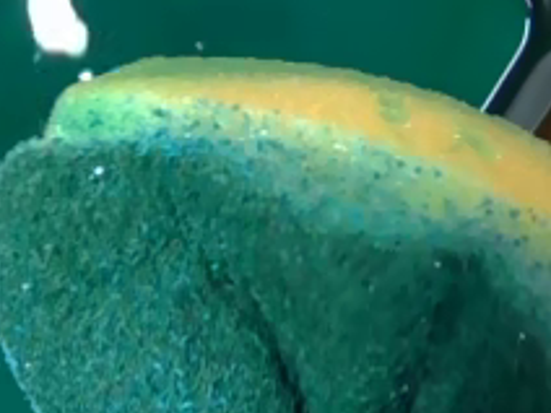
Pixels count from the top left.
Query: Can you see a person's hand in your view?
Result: No, there isn't a hand in view.
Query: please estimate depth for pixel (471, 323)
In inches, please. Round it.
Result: 3 inches
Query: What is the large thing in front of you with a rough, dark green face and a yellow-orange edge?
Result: It looks like a scrubbing sponge.
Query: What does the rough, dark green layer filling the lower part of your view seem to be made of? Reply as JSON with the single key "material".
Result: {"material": "abrasive scouring fiber"}
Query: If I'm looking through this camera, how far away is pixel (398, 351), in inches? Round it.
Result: 3 inches
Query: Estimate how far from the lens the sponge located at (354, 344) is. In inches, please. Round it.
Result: 3 inches
